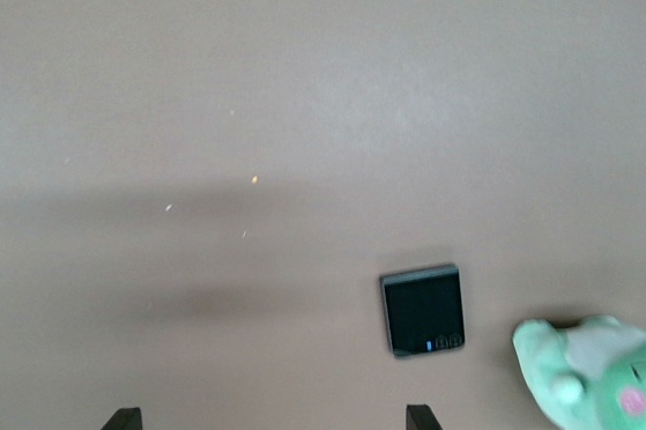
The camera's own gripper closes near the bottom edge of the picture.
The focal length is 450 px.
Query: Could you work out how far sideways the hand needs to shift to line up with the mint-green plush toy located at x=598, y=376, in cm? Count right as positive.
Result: 23.4
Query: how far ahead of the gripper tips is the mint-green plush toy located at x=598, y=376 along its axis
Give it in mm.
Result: 163
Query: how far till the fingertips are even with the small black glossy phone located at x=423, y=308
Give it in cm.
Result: 25.9
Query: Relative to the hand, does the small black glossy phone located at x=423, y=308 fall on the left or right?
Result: right
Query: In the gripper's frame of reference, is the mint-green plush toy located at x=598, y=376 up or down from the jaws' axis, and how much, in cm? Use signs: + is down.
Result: 5.4
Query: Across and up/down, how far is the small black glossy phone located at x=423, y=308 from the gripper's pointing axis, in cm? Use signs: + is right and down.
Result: (12.6, 2.4)
